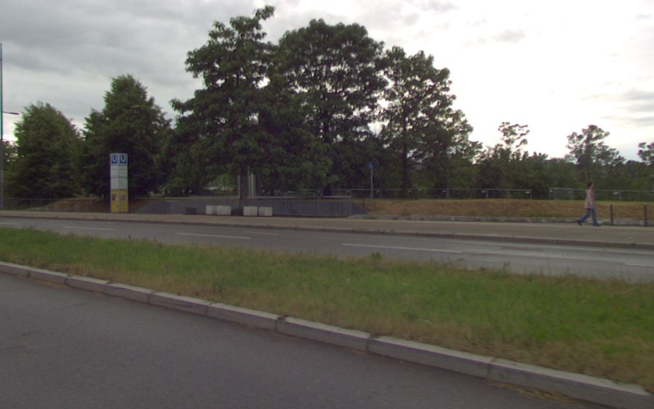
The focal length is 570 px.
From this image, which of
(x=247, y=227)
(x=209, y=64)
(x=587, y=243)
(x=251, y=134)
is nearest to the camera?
(x=587, y=243)

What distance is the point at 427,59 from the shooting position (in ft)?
151

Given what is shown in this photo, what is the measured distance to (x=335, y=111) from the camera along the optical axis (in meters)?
40.1

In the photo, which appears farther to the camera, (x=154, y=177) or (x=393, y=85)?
(x=393, y=85)

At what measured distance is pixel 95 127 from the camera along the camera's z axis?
3835 cm

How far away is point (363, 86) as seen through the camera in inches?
1653

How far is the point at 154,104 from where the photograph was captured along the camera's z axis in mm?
39195

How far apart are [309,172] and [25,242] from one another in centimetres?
1723

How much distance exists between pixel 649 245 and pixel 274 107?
18850mm

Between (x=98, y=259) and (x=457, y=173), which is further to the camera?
(x=457, y=173)

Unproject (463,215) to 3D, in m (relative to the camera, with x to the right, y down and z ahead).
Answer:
(6.34, 0.48, 27.41)

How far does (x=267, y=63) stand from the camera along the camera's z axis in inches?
1252

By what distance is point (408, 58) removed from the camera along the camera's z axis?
45.0 meters

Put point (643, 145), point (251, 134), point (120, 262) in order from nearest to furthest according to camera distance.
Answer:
point (120, 262) → point (251, 134) → point (643, 145)

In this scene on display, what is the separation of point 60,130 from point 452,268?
154ft

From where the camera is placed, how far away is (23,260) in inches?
390

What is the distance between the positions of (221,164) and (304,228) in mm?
12222

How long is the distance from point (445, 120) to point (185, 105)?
30.4m

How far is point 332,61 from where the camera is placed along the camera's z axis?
136ft

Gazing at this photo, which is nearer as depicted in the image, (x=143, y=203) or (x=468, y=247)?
(x=468, y=247)

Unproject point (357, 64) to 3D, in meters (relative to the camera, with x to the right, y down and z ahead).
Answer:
(2.20, -10.07, 41.90)

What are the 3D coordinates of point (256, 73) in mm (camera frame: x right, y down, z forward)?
(-3884, -7014, 31074)

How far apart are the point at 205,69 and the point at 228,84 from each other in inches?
130
